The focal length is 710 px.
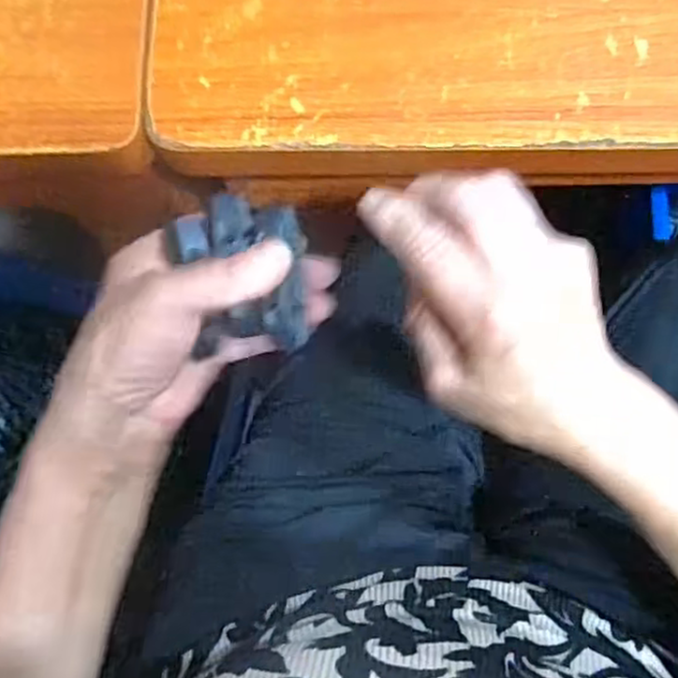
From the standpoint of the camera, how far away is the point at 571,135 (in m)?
0.38

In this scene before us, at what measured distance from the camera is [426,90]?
397mm

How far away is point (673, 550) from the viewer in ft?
0.99

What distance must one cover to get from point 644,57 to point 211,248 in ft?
0.86

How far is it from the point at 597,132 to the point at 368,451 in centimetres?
22.7

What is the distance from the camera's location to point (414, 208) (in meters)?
0.31

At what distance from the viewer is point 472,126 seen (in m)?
0.39

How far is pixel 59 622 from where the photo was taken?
1.114 ft

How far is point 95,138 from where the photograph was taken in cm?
41.4

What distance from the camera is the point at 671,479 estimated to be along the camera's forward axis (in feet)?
0.99

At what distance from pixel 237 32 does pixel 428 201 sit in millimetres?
183

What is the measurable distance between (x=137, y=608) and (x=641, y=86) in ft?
1.36

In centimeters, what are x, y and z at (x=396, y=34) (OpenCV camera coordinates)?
(3.6, -17.1, 40.9)

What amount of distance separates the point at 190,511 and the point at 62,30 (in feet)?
0.94

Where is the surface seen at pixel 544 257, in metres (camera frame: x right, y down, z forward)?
(0.093, -0.036, 0.307)

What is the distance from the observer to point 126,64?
1.392 feet

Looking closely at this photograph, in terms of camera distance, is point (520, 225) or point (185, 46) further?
point (185, 46)

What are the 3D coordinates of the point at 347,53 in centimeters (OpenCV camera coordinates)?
(0.9, -15.8, 40.8)

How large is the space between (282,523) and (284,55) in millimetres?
266

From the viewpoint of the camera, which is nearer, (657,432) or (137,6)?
(657,432)

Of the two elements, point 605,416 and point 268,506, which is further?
point 268,506
